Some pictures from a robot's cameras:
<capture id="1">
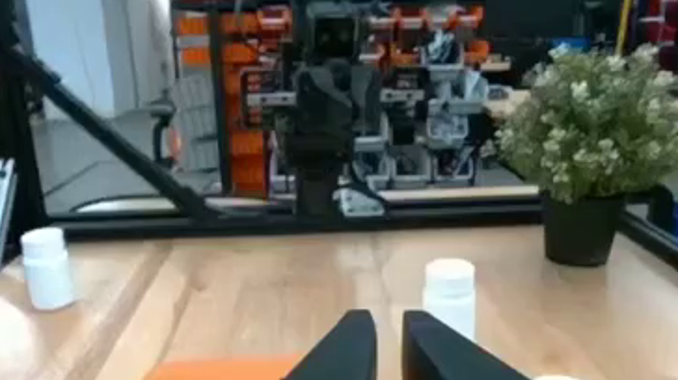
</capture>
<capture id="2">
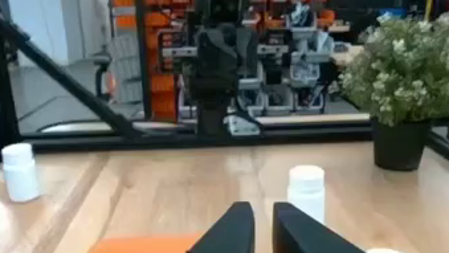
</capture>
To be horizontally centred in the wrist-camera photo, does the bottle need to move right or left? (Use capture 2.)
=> left
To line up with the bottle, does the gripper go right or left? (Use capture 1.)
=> right
